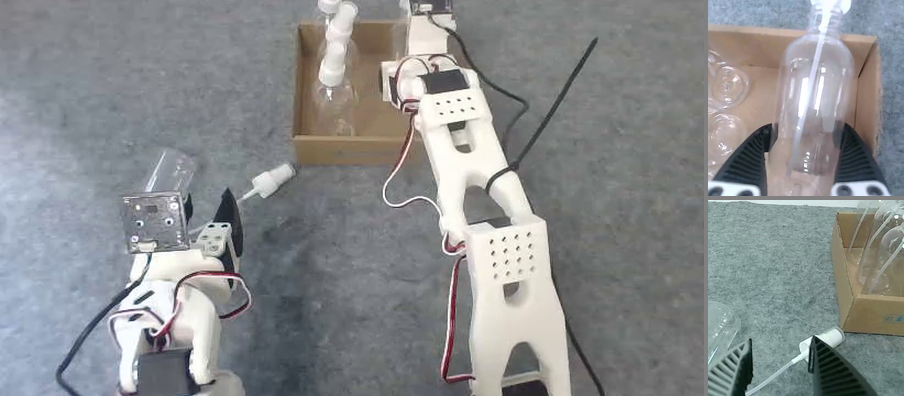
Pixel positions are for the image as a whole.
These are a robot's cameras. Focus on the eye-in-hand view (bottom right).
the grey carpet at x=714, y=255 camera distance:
0.345 m
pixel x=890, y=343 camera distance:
0.263 m
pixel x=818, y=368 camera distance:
0.106 m
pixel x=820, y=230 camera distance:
0.404 m
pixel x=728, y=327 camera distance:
0.260 m
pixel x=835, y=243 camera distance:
0.333 m
